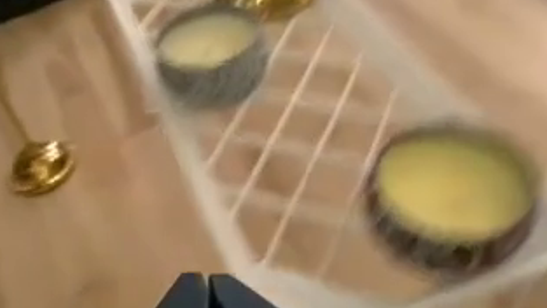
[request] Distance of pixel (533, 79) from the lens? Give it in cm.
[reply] Approx. 52.5 centimetres
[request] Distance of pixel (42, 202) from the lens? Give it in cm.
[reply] Approx. 47.9 centimetres
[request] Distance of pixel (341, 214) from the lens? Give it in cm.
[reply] Approx. 43.7 centimetres
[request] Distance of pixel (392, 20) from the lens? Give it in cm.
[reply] Approx. 59.7 centimetres
